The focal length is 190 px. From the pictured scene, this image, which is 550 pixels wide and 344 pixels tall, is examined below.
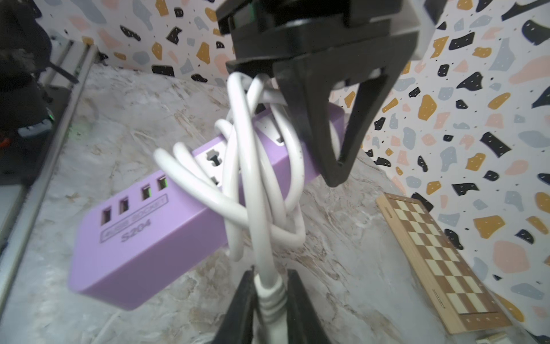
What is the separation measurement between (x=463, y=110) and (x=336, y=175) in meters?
0.556

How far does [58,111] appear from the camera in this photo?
0.992ft

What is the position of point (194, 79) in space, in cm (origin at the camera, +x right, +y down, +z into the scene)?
(-24.4, -27.1, 61.7)

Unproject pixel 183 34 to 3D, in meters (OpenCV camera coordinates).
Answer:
(-0.242, -0.349, 0.530)

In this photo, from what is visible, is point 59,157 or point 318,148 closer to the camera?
point 318,148

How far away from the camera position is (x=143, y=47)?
1.690ft

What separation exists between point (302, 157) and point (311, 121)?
0.80 inches

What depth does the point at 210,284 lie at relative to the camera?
8.93 inches

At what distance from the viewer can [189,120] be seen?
41.6 centimetres

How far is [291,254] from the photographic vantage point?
0.290 metres

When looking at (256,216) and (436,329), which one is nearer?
(256,216)

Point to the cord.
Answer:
(255,185)

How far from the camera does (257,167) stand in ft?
0.254

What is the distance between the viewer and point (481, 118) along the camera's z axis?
0.434m

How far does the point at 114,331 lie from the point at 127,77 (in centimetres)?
46.4

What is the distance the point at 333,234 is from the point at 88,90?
1.734ft

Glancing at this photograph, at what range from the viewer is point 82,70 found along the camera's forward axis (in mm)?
400

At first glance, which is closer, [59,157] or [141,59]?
[59,157]
